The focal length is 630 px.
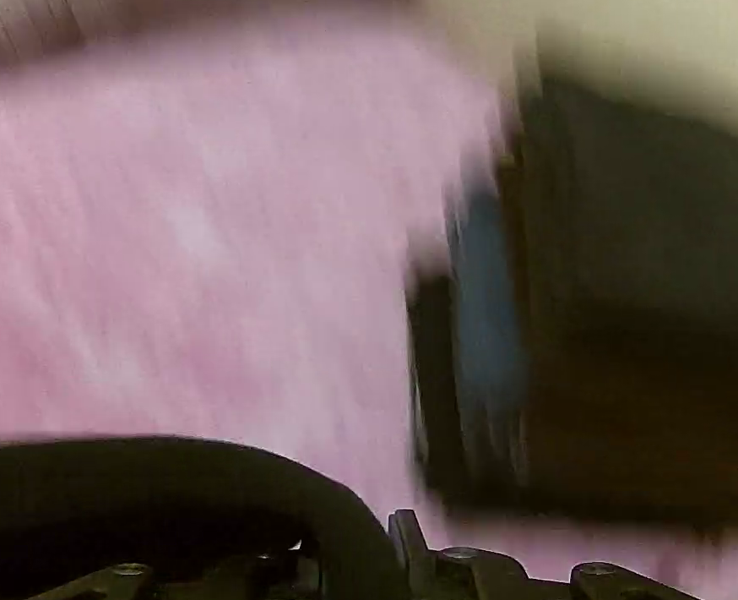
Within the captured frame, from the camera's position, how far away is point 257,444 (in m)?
0.370

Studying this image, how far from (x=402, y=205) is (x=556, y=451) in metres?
0.293

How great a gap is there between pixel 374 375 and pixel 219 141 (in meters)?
0.291

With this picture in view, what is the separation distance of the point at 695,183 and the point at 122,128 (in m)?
0.503

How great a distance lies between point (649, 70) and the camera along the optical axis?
0.566 meters

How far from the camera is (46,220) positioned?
0.474 m

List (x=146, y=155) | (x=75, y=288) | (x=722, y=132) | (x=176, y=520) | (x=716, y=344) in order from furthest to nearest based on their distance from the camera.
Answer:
(x=146, y=155), (x=75, y=288), (x=722, y=132), (x=716, y=344), (x=176, y=520)

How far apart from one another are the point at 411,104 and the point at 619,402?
1.524 ft

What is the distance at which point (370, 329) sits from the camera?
1.464ft

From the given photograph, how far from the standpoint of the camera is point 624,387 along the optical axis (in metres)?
0.274

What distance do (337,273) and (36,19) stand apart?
1.494ft

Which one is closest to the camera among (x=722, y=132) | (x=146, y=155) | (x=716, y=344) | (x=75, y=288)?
(x=716, y=344)

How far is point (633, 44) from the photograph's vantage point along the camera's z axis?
22.58 inches

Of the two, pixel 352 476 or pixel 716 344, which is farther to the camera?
pixel 352 476

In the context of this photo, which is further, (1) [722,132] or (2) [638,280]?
(1) [722,132]

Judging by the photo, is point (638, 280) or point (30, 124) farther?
point (30, 124)

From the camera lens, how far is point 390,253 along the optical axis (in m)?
0.501

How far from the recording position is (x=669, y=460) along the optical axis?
0.306 meters

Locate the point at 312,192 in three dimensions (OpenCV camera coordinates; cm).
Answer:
(-4.9, -9.4, 53.9)

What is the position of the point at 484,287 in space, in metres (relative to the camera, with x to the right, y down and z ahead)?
(0.064, -0.007, 0.346)

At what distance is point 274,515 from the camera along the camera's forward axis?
0.098 m

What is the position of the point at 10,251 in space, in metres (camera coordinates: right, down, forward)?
(-0.286, -0.045, 0.447)

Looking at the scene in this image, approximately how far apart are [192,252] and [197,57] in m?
0.322
